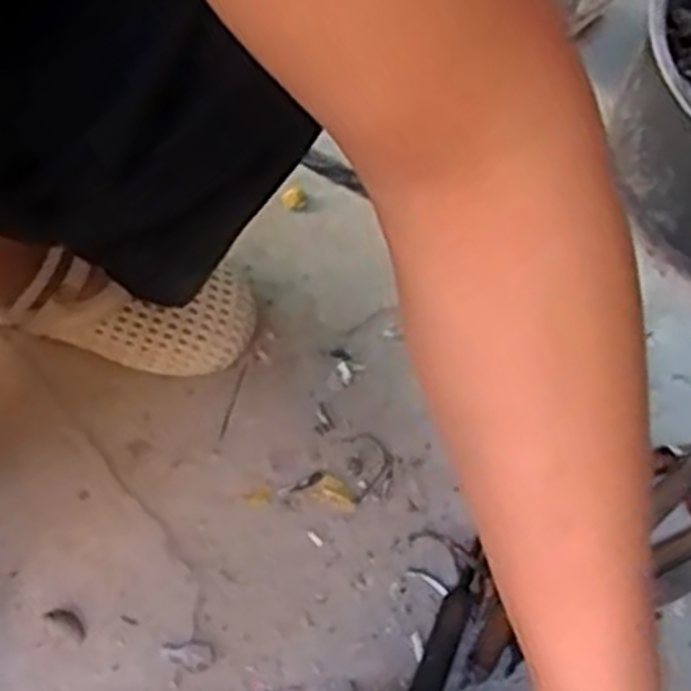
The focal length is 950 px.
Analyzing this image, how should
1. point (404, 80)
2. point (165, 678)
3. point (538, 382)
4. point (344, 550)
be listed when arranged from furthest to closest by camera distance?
point (344, 550), point (165, 678), point (538, 382), point (404, 80)

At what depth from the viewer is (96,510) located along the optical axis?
59.8 centimetres

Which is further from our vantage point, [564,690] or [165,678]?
[165,678]

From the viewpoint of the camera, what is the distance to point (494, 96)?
0.883 ft

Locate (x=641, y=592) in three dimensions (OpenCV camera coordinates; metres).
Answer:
(0.099, 0.083, 0.317)

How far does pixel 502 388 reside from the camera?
1.001 ft

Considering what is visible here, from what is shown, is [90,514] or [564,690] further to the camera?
[90,514]

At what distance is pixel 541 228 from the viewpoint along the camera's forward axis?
282mm

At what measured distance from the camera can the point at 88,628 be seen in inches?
22.13

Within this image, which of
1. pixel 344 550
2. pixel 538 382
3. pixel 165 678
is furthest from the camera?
pixel 344 550

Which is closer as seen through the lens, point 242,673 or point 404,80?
point 404,80

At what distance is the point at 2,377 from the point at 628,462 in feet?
1.522

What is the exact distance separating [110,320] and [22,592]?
184 millimetres

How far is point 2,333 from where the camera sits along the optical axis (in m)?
0.648

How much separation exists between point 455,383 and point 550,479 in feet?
0.144

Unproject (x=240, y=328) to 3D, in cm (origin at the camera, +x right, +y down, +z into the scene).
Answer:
(-7.1, -1.0, 63.5)

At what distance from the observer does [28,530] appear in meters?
0.583

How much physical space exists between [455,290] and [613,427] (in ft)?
0.216

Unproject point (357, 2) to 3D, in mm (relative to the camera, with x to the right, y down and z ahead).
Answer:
(2, -81, 243)

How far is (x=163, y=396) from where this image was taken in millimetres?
646

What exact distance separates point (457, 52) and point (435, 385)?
0.362 feet

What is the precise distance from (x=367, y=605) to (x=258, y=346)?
0.195 metres

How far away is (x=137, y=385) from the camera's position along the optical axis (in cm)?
64.7
